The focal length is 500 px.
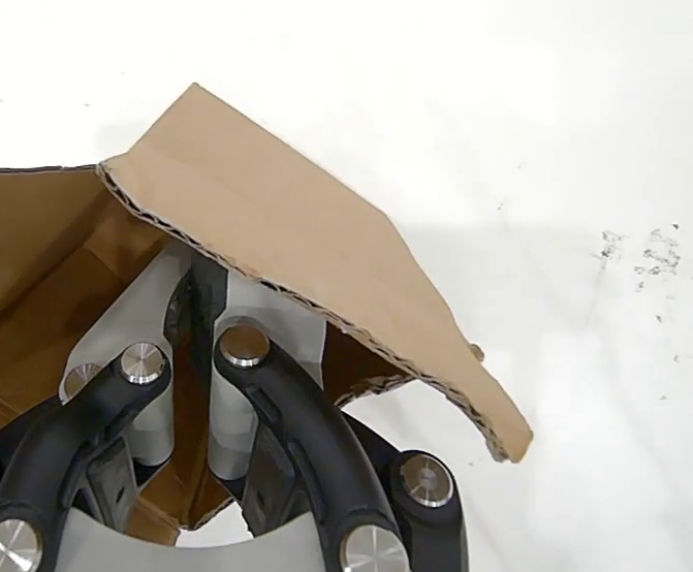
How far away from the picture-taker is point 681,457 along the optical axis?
0.626 feet

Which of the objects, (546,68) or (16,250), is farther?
(546,68)

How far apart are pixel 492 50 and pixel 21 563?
206 mm

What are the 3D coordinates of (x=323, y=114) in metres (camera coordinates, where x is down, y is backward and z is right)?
(-0.067, -0.200, -0.010)

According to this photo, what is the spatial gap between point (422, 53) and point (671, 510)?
17.7 centimetres

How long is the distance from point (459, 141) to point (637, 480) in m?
0.127

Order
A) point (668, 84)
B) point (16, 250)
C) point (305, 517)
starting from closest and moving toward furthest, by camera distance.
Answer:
point (305, 517) → point (16, 250) → point (668, 84)

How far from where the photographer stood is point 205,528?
0.204 meters

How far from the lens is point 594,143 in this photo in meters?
0.192

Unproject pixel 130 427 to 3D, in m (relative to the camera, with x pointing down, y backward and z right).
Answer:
(0.023, -0.075, -0.034)

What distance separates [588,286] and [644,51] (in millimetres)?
85

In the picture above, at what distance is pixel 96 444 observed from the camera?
6.8cm

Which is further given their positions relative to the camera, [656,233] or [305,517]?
[656,233]

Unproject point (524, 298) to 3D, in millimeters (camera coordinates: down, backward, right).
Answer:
(5, -195, 59)

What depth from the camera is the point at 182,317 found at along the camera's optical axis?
3.96 inches

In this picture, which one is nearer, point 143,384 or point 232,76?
point 143,384

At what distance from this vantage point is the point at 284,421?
7.3 centimetres

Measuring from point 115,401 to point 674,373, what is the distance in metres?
0.183

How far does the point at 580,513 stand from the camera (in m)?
0.194

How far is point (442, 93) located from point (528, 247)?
64 millimetres

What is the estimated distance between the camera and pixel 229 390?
0.077 metres

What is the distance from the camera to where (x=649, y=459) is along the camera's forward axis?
0.192 meters

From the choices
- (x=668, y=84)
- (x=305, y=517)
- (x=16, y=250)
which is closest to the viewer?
(x=305, y=517)
